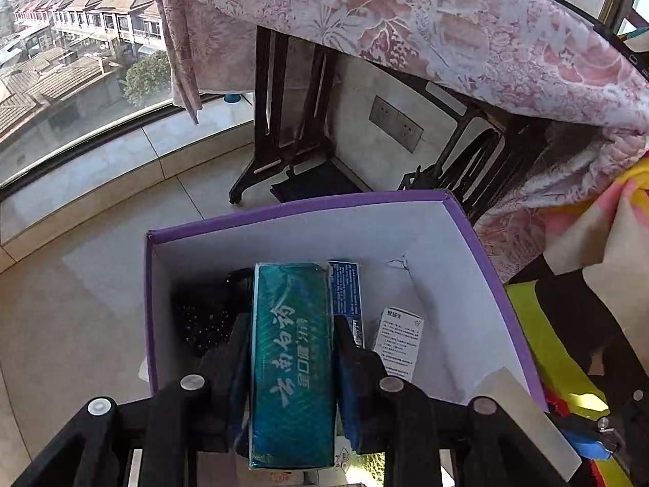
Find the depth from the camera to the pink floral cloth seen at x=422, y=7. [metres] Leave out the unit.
0.174
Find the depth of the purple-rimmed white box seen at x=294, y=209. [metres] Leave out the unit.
0.214
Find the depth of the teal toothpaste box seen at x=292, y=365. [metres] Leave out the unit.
0.091
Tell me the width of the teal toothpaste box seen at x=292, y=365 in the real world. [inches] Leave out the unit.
1.0
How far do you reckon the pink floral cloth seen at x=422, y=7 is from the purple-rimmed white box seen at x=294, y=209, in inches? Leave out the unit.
7.4
